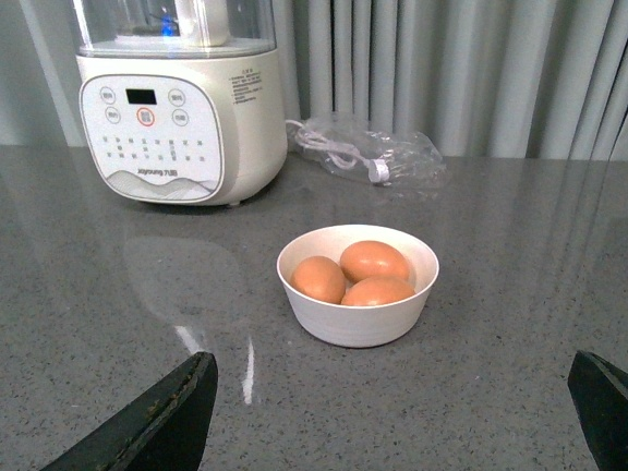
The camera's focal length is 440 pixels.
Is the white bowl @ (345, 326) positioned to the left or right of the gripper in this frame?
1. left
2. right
1. left
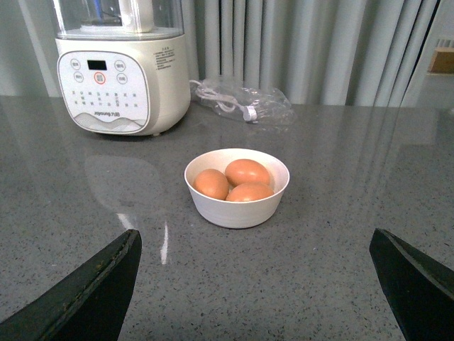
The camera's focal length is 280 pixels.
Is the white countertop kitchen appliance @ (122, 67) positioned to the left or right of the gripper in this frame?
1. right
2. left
2. left
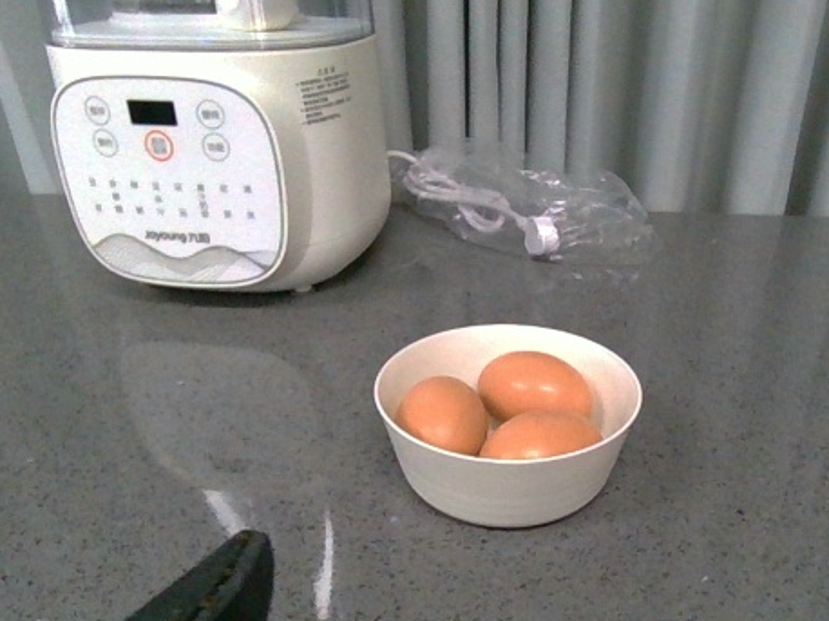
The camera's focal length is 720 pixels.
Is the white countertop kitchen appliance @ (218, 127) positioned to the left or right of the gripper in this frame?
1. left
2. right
1. left
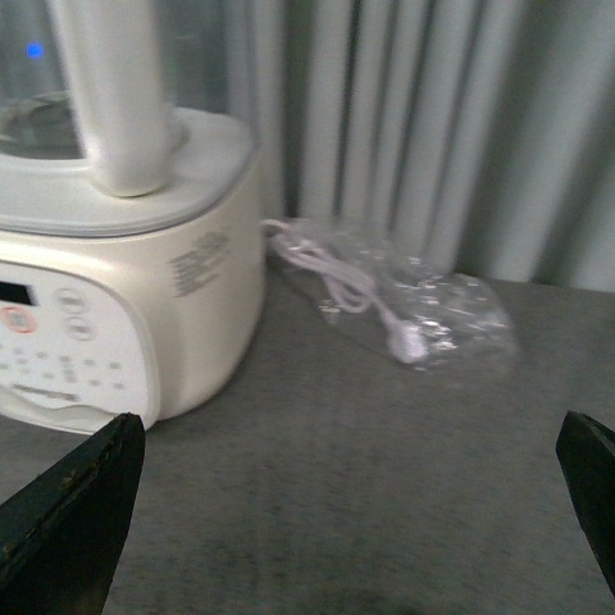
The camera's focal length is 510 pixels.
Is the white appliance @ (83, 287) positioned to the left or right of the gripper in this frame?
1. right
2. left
2. left
